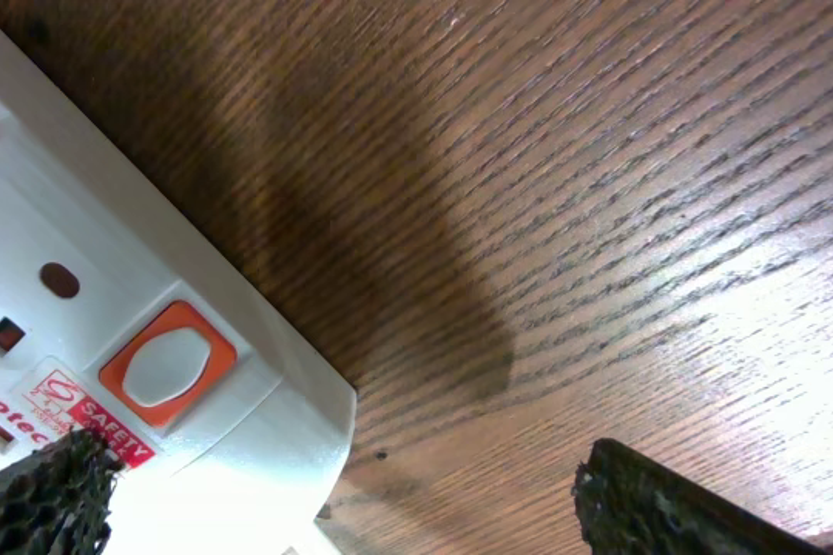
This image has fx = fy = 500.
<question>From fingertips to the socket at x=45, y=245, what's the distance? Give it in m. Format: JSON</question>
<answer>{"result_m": 0.065}</answer>
